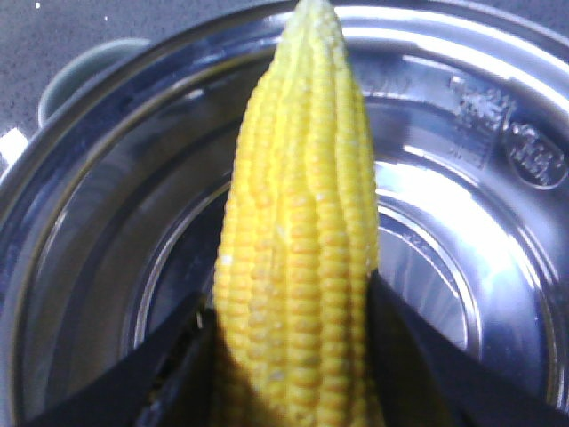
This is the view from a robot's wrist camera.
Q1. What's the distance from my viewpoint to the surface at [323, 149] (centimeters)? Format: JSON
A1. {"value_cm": 10.6}

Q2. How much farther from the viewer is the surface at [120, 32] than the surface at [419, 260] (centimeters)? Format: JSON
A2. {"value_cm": 18.4}

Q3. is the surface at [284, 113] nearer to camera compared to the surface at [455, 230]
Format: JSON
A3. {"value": true}

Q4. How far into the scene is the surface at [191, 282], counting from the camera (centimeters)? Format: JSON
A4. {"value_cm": 22.0}

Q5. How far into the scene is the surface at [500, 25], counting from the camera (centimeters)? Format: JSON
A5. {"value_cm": 16.6}

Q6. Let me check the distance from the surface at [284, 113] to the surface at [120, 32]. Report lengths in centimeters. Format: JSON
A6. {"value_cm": 35.2}

